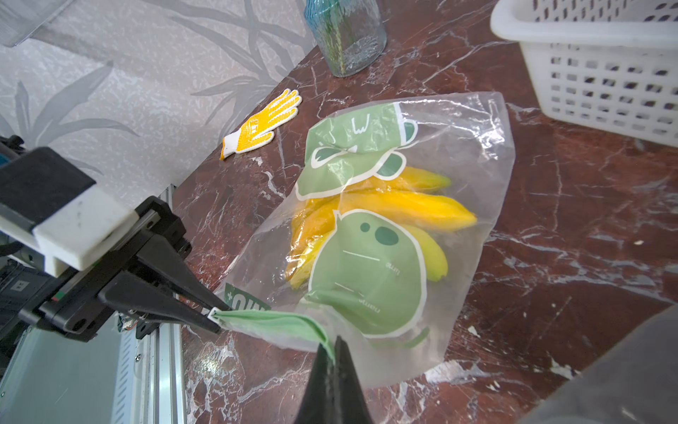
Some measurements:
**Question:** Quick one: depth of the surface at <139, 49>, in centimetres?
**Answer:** Roughly 51.8 centimetres.

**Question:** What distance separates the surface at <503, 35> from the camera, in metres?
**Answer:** Roughly 0.172 metres.

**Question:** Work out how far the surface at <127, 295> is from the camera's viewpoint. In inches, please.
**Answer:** Roughly 6.4 inches.

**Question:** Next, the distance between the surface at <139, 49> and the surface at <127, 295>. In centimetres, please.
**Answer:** Roughly 59.4 centimetres.

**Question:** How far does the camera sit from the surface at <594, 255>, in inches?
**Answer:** Roughly 6.6 inches.

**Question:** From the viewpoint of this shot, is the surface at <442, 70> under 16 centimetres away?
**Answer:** No.

